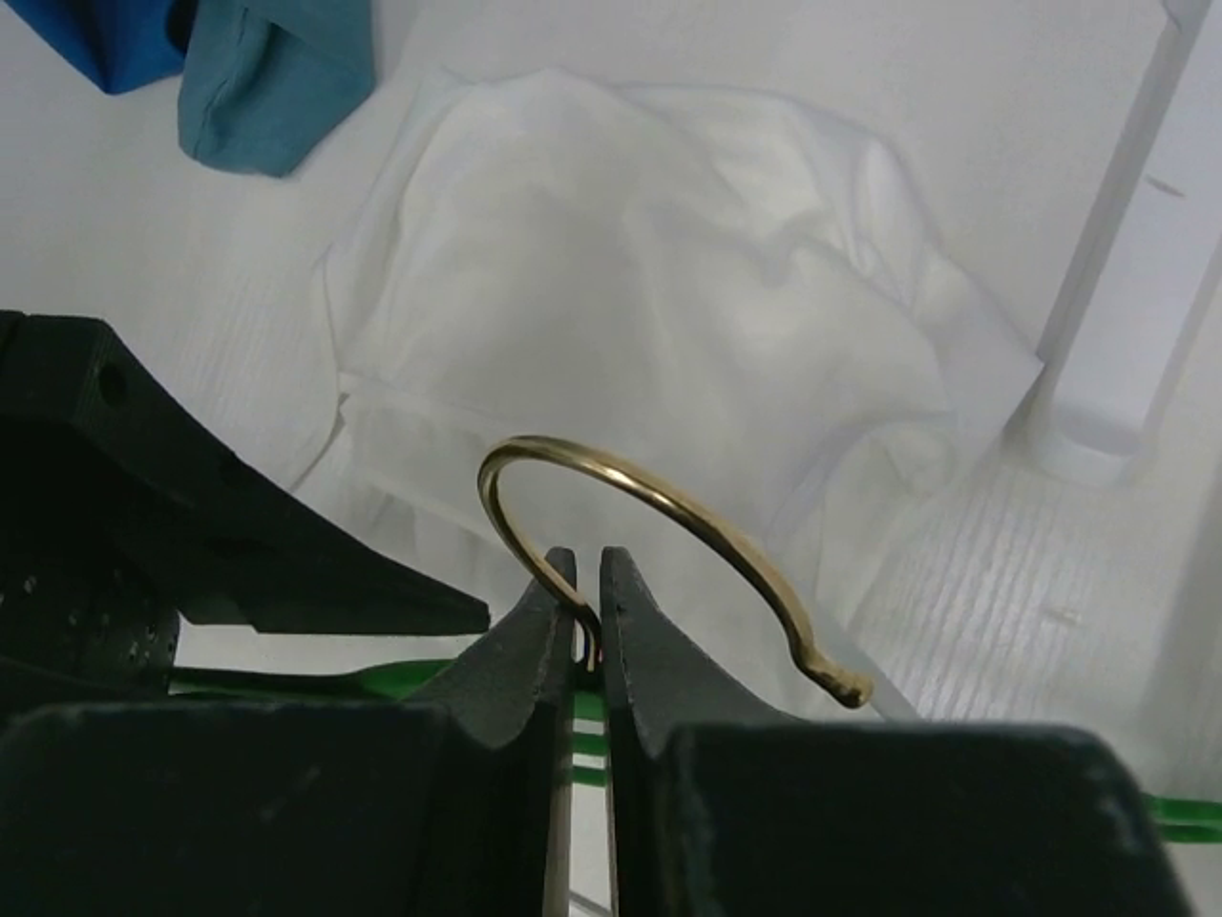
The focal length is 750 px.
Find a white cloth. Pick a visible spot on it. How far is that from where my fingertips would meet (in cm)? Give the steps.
Where the fingertips would meet: at (592, 566), depth ≈ 14.9 cm
White cloth: at (690, 281), depth ≈ 29.1 cm
Forward = object depth - fingertip depth = 29.1 - 14.9 = 14.2 cm
Right of the fingertips ≈ 3.5 cm
Down from the fingertips ≈ -9.1 cm
Straight-line distance = sqrt(forward^2 + right^2 + down^2) = sqrt(14.2^2 + 3.5^2 + (-9.1)^2) = 17.2 cm
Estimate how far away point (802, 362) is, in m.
0.280
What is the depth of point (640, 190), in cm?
29.6
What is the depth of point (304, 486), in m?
0.328
